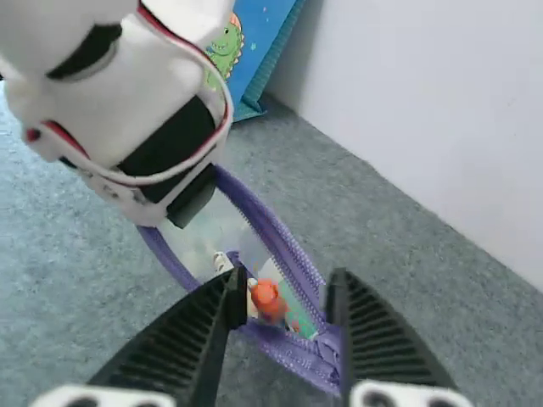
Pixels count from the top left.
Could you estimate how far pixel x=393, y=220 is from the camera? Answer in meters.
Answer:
0.439 m
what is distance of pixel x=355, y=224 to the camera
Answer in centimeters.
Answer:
42.4 cm
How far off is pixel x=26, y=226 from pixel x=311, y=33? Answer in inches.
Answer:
15.2 in
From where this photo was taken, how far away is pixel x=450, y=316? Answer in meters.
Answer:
0.364 m
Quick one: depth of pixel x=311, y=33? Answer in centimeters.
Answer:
49.0 cm
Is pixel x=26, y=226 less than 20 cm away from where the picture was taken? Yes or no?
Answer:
no
